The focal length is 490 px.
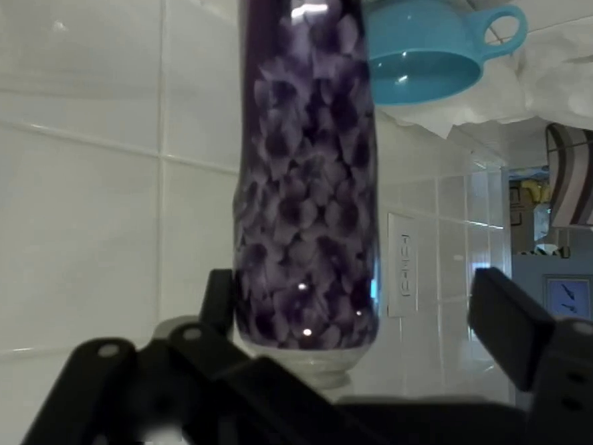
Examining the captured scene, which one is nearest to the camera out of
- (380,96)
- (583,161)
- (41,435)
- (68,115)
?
(41,435)

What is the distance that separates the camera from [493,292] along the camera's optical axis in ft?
0.489

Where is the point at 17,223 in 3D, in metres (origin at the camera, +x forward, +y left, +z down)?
(0.228, 0.135, 0.000)

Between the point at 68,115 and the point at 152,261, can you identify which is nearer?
the point at 68,115

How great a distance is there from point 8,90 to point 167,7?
11.9 centimetres

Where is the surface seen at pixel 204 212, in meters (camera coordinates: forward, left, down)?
(0.327, 0.062, -0.007)

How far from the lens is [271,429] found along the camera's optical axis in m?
0.082

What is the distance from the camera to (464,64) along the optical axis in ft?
1.124

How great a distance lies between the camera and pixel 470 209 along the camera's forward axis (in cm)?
76.3

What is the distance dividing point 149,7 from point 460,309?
0.585m

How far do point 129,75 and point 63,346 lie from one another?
157 millimetres

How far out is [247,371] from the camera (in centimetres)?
9.5

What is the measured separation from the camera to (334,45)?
0.137m

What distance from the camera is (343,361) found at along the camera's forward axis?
0.138 m

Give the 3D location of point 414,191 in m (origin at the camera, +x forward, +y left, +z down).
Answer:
(0.599, -0.140, -0.037)

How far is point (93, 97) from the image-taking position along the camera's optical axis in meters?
0.263

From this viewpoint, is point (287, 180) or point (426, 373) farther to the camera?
point (426, 373)

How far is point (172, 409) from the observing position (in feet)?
0.375

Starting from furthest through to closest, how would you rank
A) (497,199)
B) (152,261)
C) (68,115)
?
(497,199), (152,261), (68,115)

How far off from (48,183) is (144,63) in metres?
0.096

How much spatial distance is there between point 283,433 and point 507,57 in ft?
1.342

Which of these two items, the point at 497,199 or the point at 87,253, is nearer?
the point at 87,253

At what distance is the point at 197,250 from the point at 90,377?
0.735ft
